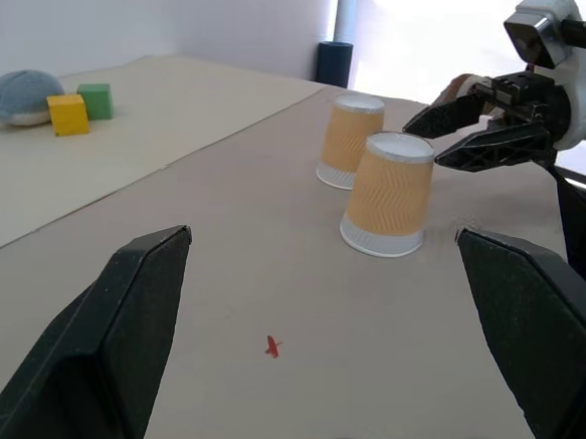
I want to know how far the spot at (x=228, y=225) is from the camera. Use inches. 13.4 inches
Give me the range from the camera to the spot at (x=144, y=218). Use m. 0.340 meters
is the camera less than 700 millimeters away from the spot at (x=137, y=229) Yes
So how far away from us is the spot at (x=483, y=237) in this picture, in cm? 9.2 centimeters
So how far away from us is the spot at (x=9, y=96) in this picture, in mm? 480 millimeters
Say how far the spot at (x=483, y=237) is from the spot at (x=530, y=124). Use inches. 10.0 inches
